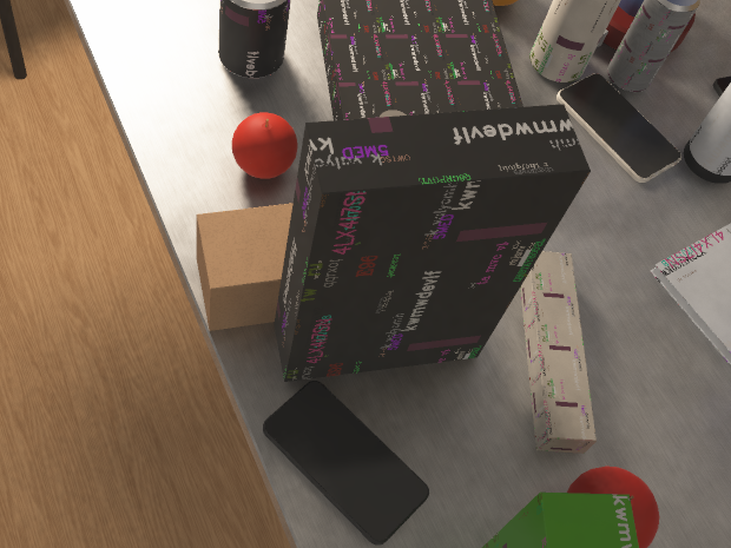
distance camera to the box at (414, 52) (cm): 101.6
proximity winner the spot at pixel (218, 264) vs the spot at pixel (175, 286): spot at pixel (218, 264)
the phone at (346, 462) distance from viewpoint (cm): 80.7
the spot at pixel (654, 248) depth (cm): 99.0
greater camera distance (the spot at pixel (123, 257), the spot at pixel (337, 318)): spot at pixel (123, 257)
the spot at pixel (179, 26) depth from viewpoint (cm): 104.6
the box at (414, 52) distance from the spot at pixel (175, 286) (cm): 96.5
